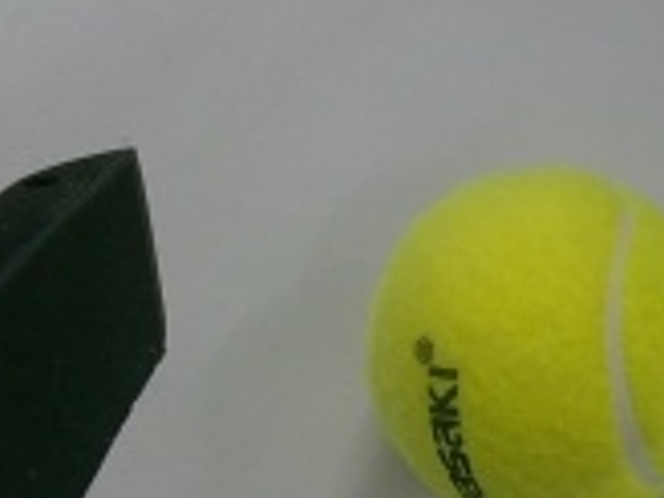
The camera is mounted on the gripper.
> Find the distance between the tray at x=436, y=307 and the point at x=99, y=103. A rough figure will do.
This photo doesn't show any tray.
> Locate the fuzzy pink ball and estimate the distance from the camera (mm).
I can't answer that: there isn't a fuzzy pink ball in the photo.
> The point at x=601, y=394 is how far from the ball at x=552, y=350? A rough figure will do.
10 mm
> distance from camera to the point at x=155, y=14? A rough figure will do.
243 mm
